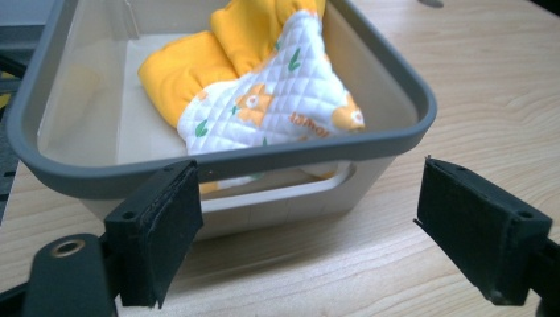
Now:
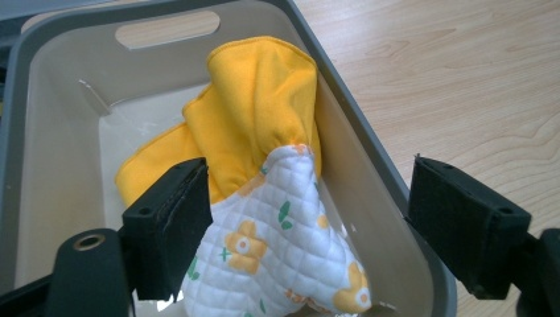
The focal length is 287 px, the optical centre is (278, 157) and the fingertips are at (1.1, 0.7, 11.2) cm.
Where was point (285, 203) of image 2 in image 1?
[296, 51]
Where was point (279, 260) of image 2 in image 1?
[285, 96]
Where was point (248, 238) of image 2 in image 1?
[258, 95]
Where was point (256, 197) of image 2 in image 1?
[268, 66]
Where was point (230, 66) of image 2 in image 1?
out of view
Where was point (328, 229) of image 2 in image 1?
[330, 64]
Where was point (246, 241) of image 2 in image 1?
[255, 97]
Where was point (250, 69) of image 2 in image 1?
out of view
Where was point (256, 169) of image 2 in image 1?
[271, 48]
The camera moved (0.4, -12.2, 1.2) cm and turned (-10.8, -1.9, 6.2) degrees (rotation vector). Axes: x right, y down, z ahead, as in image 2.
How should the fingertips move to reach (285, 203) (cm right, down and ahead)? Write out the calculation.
Same point in image 1: (296, 51)
Lens distortion: small
With the camera's turn undone = (296, 51) rotated by (10.8, 1.9, -6.2) degrees = (292, -18)
Parallax in y = -18 − 203 = -221 px
Pixels from centre = -18 − 157 = -175 px
Depth = (focal length × move down − pixels from centre × move ahead) / parallax = (287 × (-12.2) − (-175) × 1.2) / (-221) = (-3501.4 − (-210)) / (-221) = -3291.4 / (-221) = 14.9 cm
Right of the camera = (x − centre x) × depth / focal length = (285 − 278) × 14.9 / 287 = 0.4 cm
Down from the camera = (y − centre y) × depth / focal length = (203 − 157) × 14.9 / 287 = 2.4 cm
From the fingertips = (right, down, depth) − fingertips = (0.4, 2.4, 14.9) − (1.1, 0.7, 11.2) = (-0.7, 1.7, 3.7) cm
Between the fingers? no
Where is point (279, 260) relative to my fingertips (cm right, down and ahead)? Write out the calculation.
Same point in image 1: (285, 96)
Lens distortion: small
With the camera's turn undone = (285, 96) rotated by (10.8, 1.9, -6.2) degrees = (285, 35)
Parallax in y = 35 − 260 = -225 px
Pixels from centre = 35 − 157 = -122 px
Depth = (focal length × move down − pixels from centre × move ahead) / parallax = (287 × (-12.2) − (-122) × 1.2) / (-225) = (-3501.4 − (-146.4)) / (-225) = -3355 / (-225) = 14.9 cm
Right of the camera = (x − centre x) × depth / focal length = (279 − 278) × 14.9 / 287 = 0.1 cm
Down from the camera = (y − centre y) × depth / focal length = (260 − 157) × 14.9 / 287 = 5.3 cm
From the fingertips = (right, down, depth) − fingertips = (0.1, 5.3, 14.9) − (1.1, 0.7, 11.2) = (-1.0, 4.6, 3.7) cm
Between the fingers? no
